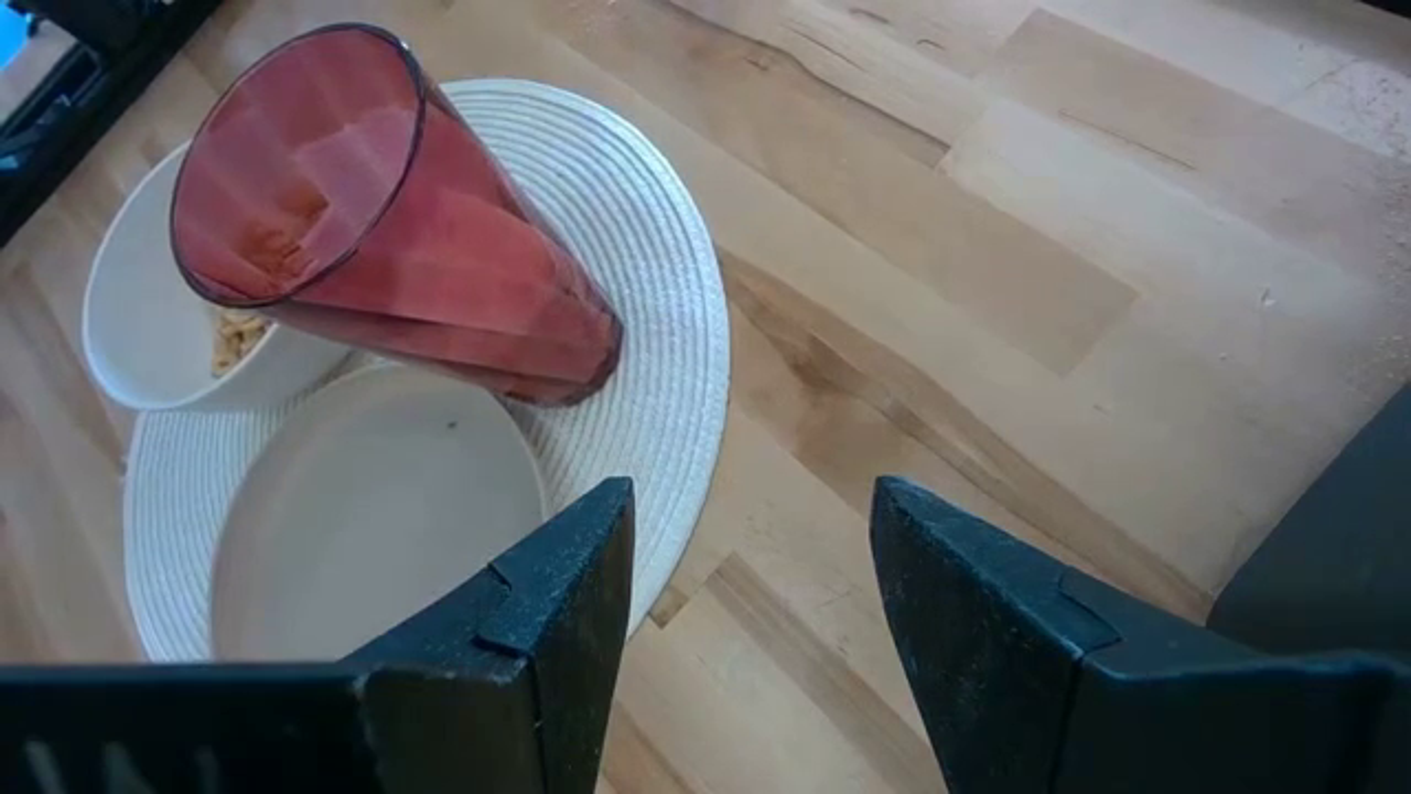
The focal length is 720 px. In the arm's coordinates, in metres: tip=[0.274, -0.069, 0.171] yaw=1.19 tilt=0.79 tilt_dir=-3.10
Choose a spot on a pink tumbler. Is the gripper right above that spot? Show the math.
Pink tumbler: pixel (300, 206)
Where the gripper would land: (913, 599)
Gap right in the picture ≈ -0.174 m
Gap up in the picture ≈ 0.122 m
Picture right, in the arm's axes = (cos(yaw), sin(yaw)) = (cos(1.19), sin(1.19)) = (0.372, 0.928)
Picture up, in the arm's axes = (-sin(yaw), cos(yaw)) = (-0.928, 0.372)
Move = gap right · picture right + gap up · picture up = -0.174 · (0.372, 0.928) + 0.122 · (-0.928, 0.372) = (-0.178, -0.116) m
New position = tip + move = (0.274, -0.069) + (-0.178, -0.116) = (0.096, -0.185) m
Length of the move = √((-0.178)² + (-0.116)²) = 0.212 m
Lined up (within 0.02 m)? 0.212 ≥ 0.02, so no
